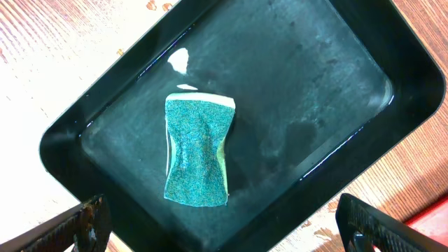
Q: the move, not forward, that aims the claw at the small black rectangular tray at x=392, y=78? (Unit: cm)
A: 15.3 cm right, 2.2 cm up
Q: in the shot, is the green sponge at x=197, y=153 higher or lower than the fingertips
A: higher
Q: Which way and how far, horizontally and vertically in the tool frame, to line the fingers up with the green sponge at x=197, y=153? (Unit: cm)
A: 1.9 cm left, 2.1 cm down
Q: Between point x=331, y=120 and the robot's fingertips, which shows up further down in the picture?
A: the robot's fingertips
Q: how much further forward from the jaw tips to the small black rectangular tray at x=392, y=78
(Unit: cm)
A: approximately 13.3 cm
